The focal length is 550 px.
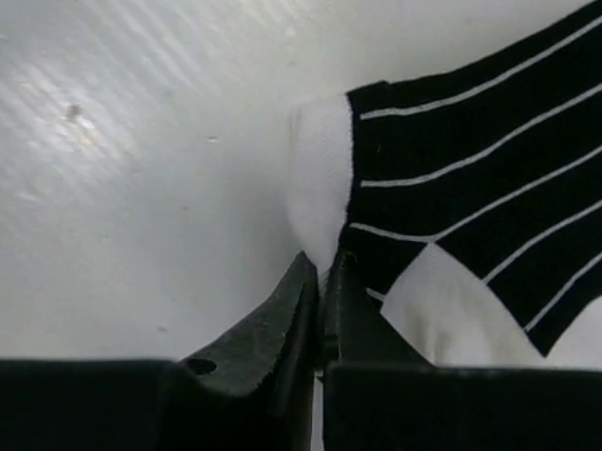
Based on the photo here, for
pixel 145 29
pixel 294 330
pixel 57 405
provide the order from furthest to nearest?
pixel 145 29 → pixel 294 330 → pixel 57 405

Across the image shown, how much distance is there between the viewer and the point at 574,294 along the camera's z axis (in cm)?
15.8

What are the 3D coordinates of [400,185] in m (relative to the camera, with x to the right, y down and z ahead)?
(0.026, -0.010, 0.142)

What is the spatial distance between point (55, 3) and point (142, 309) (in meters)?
0.08

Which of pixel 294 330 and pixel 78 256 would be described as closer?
pixel 294 330

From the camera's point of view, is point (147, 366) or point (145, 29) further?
point (145, 29)

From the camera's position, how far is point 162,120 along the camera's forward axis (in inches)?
5.52

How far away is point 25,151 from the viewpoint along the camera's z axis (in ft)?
0.46

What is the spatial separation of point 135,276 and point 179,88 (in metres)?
0.05

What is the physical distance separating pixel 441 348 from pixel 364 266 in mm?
34

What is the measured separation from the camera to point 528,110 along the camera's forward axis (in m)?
0.14

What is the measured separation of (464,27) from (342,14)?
33mm

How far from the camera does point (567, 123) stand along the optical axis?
0.14 metres

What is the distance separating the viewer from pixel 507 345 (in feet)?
0.52

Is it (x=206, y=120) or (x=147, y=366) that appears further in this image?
(x=206, y=120)

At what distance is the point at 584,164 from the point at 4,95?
0.497 feet

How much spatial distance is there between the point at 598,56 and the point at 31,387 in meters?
0.15

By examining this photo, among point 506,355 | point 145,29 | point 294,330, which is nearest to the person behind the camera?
point 294,330

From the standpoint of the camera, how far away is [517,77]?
14.1 cm

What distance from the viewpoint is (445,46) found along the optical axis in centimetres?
14.1

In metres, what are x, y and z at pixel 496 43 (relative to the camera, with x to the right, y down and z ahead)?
(0.053, -0.049, 0.142)

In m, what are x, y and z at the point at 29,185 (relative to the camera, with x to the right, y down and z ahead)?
(-0.067, -0.010, 0.142)

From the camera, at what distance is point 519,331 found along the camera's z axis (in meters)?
0.16
